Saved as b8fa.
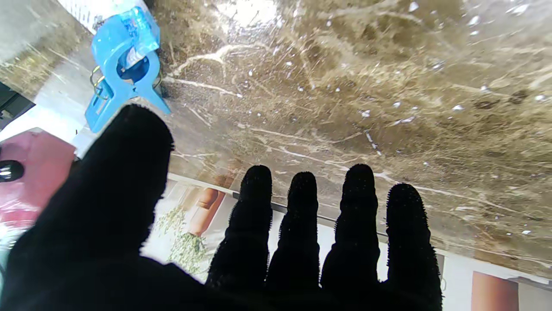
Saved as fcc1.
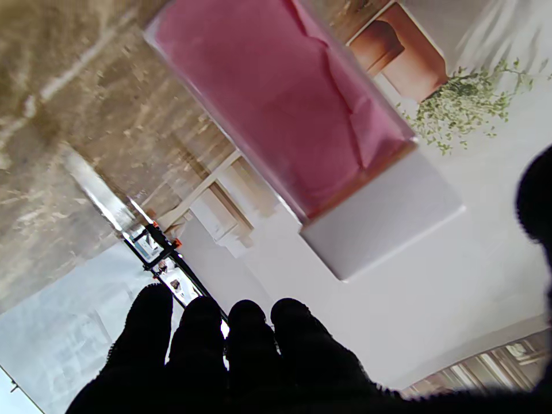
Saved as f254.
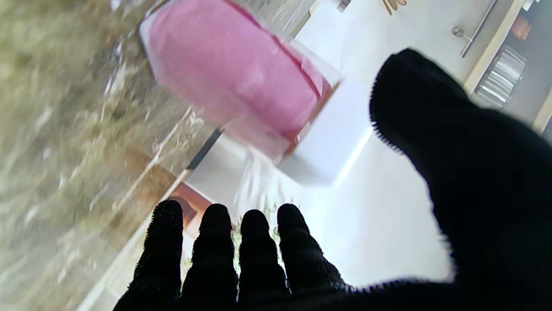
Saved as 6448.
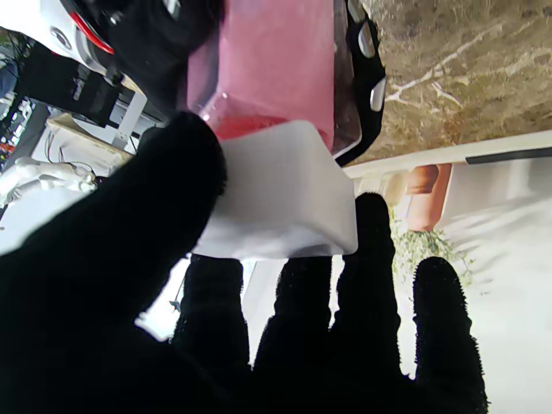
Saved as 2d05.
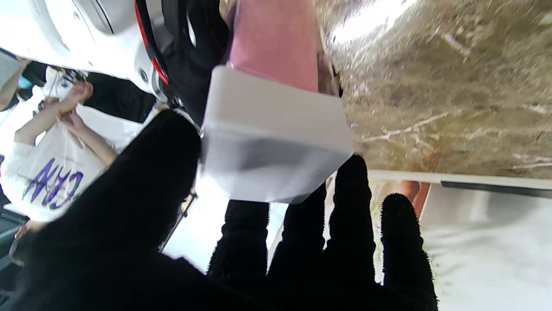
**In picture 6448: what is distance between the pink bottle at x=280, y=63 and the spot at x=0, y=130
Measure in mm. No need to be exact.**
3287 mm

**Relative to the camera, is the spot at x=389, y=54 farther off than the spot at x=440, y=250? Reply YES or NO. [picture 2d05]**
NO

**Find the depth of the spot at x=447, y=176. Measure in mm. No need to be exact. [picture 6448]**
674 mm

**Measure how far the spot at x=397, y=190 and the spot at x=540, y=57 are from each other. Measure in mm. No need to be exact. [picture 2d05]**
558 mm

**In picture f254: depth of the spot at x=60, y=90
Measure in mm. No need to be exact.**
109 mm

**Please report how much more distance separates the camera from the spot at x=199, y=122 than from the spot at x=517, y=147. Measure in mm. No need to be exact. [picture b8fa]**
179 mm

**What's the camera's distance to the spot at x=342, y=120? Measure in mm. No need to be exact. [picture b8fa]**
229 mm

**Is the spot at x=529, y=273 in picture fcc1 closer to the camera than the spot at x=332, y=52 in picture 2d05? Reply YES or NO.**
NO

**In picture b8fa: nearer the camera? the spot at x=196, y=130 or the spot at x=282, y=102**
The spot at x=282, y=102

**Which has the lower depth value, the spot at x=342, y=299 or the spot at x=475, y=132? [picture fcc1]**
The spot at x=475, y=132

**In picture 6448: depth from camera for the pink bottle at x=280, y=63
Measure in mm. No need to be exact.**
109 mm

